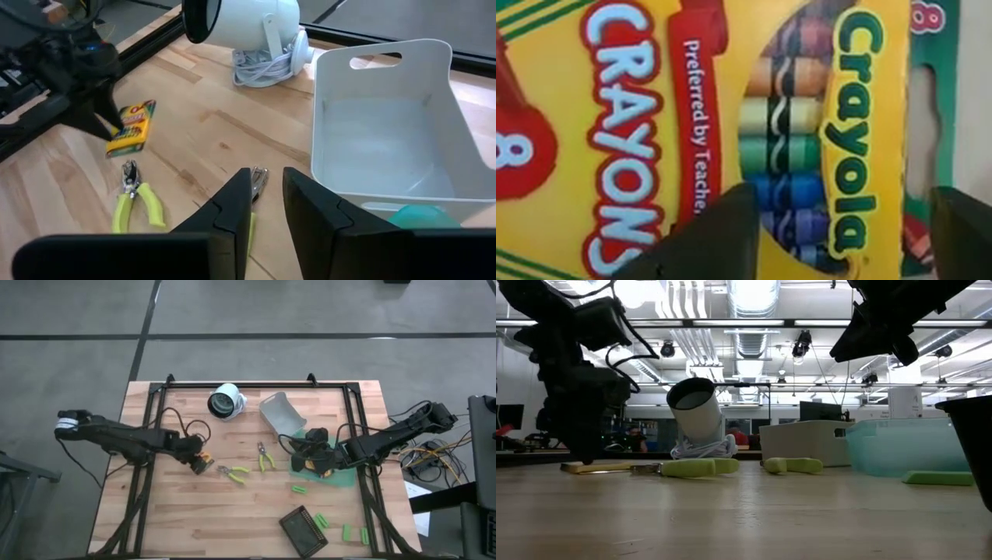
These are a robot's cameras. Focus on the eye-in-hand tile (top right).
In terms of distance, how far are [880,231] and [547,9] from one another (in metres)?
0.08

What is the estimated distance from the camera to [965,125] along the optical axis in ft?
0.41

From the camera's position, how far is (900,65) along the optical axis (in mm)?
109

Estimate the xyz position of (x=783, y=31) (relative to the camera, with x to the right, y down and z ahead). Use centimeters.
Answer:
(0.7, -2.0, 10.2)

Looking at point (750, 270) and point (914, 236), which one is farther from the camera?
point (914, 236)

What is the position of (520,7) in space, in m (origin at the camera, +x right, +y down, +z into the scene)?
(-0.037, -0.022, 0.094)

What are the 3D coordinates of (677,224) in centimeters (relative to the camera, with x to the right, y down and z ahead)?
(-1.2, 1.6, 10.6)

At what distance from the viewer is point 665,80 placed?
9.9cm

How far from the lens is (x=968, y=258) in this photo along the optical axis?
0.279 feet

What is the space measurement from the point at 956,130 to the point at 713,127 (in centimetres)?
6.0

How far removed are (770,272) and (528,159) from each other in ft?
0.17

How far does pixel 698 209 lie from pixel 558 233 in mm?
25

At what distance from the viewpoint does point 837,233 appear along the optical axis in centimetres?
11.4

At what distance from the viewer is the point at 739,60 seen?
0.332ft

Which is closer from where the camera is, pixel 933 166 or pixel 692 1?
pixel 692 1

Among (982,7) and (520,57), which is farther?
(982,7)

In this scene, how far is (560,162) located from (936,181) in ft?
0.27

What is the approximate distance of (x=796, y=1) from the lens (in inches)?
3.99

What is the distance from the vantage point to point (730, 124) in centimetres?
10.3

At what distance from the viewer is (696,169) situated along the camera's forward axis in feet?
0.34

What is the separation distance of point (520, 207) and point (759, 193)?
4.2 cm
